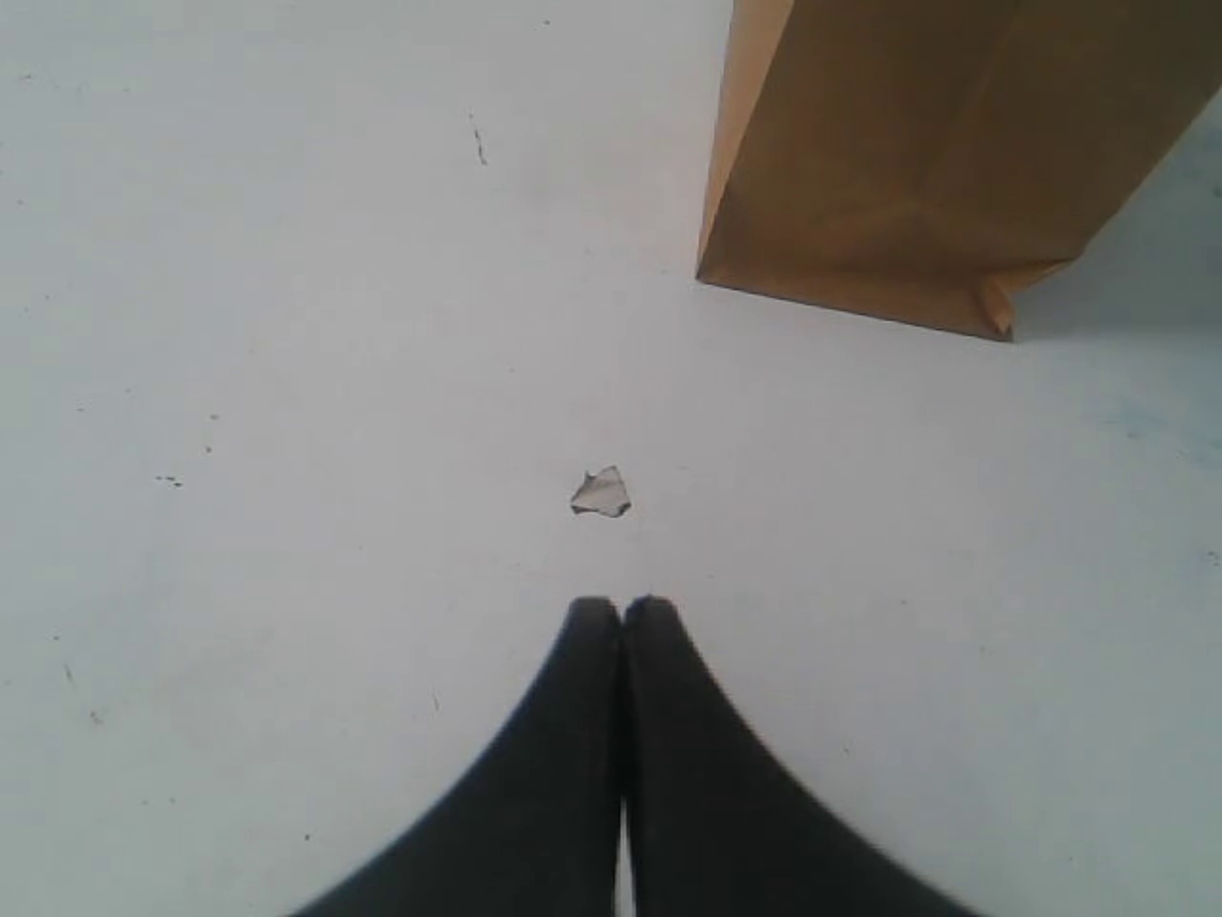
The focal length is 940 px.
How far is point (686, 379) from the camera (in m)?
0.380
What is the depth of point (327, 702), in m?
0.271
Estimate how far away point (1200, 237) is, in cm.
50.1
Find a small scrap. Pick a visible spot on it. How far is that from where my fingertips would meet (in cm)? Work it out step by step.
Where the fingertips would meet: pixel (621, 666), depth ≈ 12.0 cm
Small scrap: pixel (602, 490), depth ≈ 33.6 cm
Ahead = object depth − fingertip depth = 33.6 − 12.0 = 21.6 cm
Right of the fingertips ≈ -0.4 cm
Down from the fingertips ≈ -0.5 cm
Total distance = √(ahead² + right² + down²) = √(21.6² + (-0.4)² + (-0.5)²) = 21.6 cm
